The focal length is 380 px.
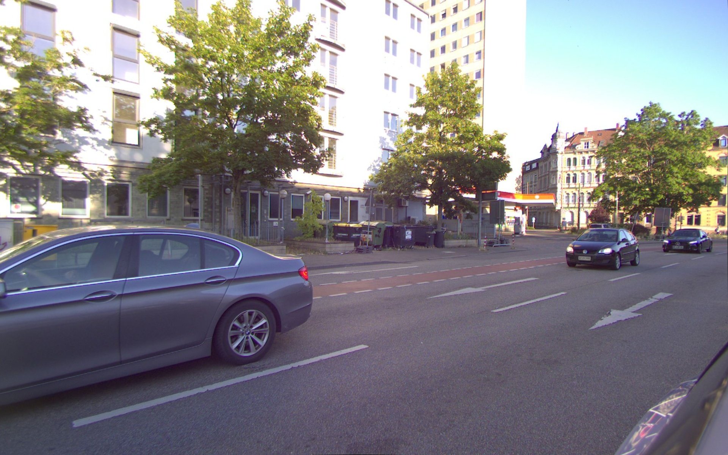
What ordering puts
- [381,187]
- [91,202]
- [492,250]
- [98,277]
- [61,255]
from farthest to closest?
[381,187] > [492,250] > [91,202] > [98,277] > [61,255]

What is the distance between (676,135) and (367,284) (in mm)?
60435

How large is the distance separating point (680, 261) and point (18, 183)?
1065 inches

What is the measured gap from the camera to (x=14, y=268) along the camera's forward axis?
9.54ft

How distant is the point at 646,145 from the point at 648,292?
188 feet

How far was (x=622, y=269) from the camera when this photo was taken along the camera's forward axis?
41.8ft

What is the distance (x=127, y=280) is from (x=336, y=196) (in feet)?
73.8

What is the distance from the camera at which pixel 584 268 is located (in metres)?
13.1

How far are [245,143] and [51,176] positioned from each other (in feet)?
28.3

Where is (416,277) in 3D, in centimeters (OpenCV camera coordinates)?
(165, 149, 1078)

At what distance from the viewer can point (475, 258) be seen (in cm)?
1727

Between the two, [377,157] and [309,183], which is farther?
[377,157]

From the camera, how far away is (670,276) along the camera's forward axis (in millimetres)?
11085

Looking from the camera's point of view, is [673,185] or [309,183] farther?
[673,185]

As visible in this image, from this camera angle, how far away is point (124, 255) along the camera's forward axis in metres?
3.48

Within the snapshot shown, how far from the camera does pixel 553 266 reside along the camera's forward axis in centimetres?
1361

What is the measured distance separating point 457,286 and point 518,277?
104 inches

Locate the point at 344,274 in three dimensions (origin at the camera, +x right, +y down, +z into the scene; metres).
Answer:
(-0.46, 1.50, 11.39)

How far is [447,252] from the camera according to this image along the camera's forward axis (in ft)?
65.4

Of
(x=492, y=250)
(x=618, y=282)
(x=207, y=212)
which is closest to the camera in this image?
(x=618, y=282)

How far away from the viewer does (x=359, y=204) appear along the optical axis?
2696 cm

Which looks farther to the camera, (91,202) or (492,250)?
(492,250)

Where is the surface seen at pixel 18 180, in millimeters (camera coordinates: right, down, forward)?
(-13366, -1615, 14766)
